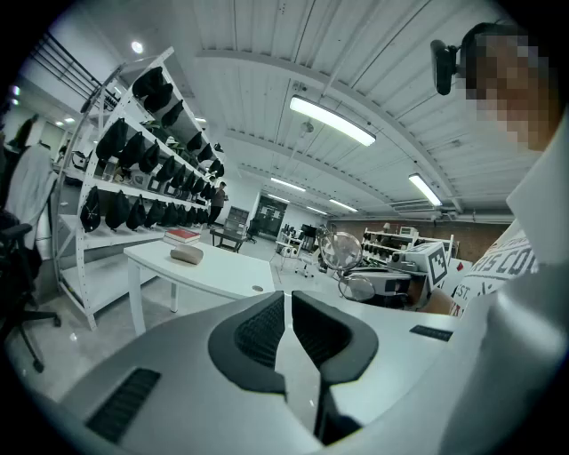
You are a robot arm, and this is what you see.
What is the depth value of the point at column 257, row 156? About 3.80 meters
Please compute the straight-line distance between the point at column 395, row 199 and the point at column 290, row 241. About 3.86 meters
What's the range from the camera to the point at column 179, row 146? About 1.18 meters
